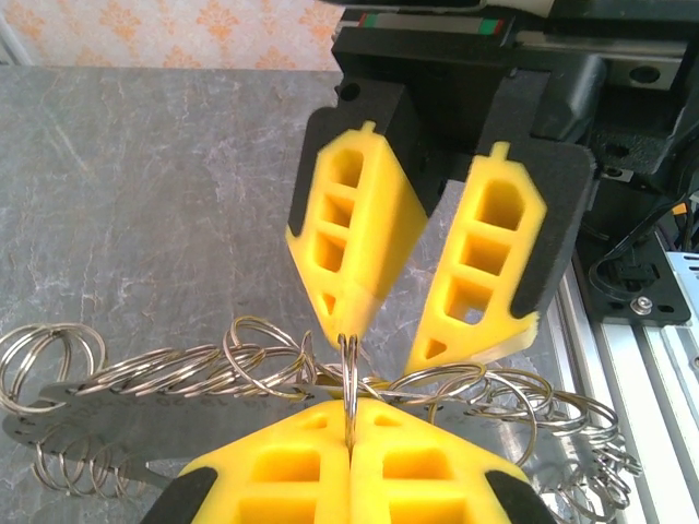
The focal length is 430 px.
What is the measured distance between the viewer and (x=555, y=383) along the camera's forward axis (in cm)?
29.0

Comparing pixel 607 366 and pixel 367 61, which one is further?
pixel 607 366

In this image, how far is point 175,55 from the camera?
2.052 ft

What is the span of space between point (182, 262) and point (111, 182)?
0.14m

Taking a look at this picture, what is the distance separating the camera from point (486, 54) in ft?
0.35

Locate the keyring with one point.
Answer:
[132,382]

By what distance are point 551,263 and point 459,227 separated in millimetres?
22

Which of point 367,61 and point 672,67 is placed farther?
point 367,61

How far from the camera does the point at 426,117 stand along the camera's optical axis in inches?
5.31

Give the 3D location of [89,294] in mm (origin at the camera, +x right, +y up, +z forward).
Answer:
(-209, -26, 350)

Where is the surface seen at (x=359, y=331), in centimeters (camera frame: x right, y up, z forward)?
(0.5, -2.1, 13.2)

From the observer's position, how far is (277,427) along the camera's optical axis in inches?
3.06

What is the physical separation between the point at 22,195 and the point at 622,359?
550 mm

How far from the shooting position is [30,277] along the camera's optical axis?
0.36 metres

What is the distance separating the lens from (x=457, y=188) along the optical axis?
0.41 metres

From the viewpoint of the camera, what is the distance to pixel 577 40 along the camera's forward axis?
0.10 metres

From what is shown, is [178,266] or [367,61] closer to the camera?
[367,61]

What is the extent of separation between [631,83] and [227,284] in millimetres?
305
